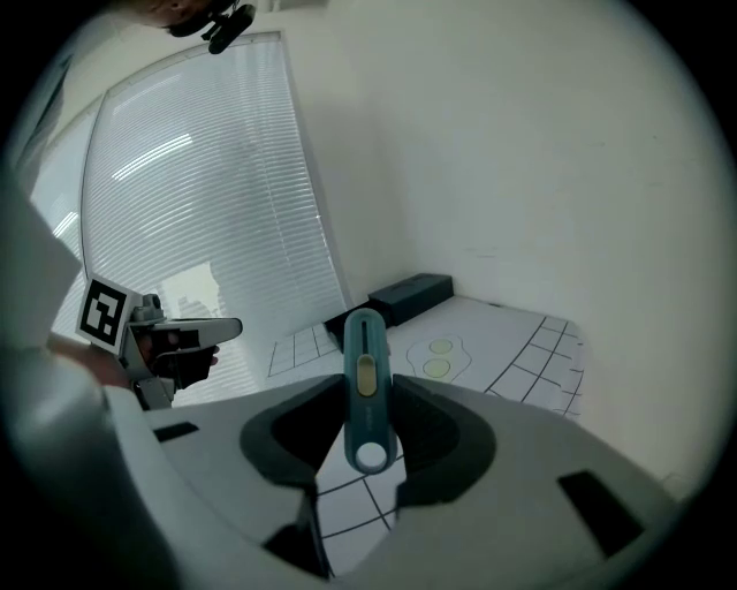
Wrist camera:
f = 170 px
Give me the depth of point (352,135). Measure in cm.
Its depth is about 54.5 cm.
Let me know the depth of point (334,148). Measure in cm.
Close to 53.4 cm.
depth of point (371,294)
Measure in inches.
Depth: 21.6 in.
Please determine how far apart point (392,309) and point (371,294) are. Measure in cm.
Roughly 12.8 cm.
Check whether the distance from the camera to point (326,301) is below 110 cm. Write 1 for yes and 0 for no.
1
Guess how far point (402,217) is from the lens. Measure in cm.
Looks like 61.9 cm.
